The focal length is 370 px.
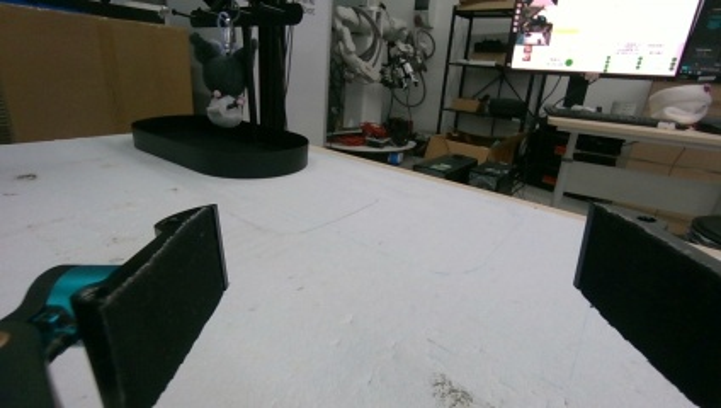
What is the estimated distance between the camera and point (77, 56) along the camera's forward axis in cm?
161.3

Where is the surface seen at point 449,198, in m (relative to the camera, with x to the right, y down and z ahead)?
(0.099, -0.007, 0.408)

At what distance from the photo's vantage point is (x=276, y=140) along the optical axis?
562 mm

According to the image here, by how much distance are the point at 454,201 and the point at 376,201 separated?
87 mm

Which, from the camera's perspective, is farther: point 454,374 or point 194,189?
point 194,189

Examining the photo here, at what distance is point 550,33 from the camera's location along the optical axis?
1.490m

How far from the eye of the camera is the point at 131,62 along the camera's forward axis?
68.87 inches

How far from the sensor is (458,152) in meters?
2.623

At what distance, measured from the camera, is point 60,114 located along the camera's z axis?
164.9cm

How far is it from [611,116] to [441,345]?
58.36 inches

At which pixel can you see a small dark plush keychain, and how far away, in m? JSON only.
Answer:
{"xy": [223, 75], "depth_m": 0.522}

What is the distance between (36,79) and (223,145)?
1590mm

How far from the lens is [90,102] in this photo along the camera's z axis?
1701 millimetres

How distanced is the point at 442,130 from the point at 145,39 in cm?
247.3

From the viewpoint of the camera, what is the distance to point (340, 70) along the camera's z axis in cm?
290.0

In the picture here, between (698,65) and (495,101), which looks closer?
(698,65)

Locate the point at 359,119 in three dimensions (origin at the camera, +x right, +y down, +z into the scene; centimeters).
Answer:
(-0.2, -72.5, 316.2)

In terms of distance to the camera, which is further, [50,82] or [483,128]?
[483,128]
